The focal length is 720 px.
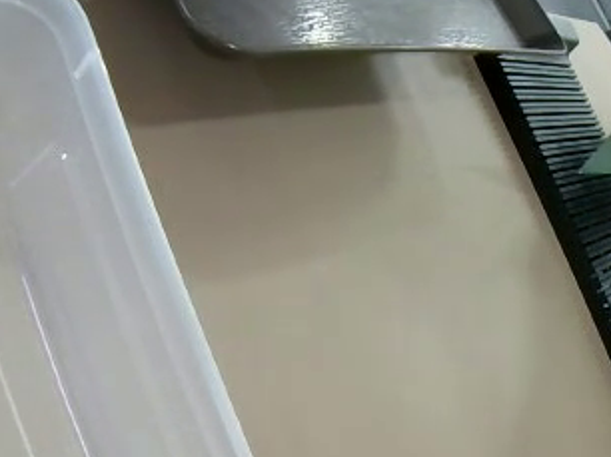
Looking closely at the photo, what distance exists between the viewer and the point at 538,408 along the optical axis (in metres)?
0.55

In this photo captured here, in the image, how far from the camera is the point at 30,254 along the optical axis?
344 millimetres

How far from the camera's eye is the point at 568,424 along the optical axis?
567 millimetres

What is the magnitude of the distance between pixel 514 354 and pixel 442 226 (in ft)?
0.39

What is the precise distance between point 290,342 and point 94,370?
0.14 metres

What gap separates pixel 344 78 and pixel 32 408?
35.9cm

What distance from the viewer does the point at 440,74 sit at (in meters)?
0.66

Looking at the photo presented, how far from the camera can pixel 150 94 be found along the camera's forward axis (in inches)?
17.43

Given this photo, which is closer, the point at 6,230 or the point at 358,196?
the point at 6,230

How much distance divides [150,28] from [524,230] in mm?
379

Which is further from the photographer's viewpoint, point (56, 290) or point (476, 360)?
point (476, 360)

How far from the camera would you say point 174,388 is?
277 mm

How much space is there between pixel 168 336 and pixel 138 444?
0.07 meters

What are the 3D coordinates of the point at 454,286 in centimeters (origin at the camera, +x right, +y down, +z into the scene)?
(11.4, 4.4, 54.9)

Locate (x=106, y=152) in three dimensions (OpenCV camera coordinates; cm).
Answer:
(-8.1, -3.2, 28.7)

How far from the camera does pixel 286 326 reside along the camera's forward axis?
43.4 cm

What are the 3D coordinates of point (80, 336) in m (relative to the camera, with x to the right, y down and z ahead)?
(-0.105, 0.047, 0.325)

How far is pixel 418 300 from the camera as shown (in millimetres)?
517

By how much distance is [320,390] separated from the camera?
1.405 ft

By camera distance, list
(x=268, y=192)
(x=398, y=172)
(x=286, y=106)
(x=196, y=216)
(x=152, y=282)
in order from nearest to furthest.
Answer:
(x=152, y=282) → (x=196, y=216) → (x=268, y=192) → (x=286, y=106) → (x=398, y=172)

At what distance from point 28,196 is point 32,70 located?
0.06m

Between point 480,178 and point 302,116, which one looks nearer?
point 302,116

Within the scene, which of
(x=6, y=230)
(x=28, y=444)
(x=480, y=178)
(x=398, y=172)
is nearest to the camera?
(x=28, y=444)
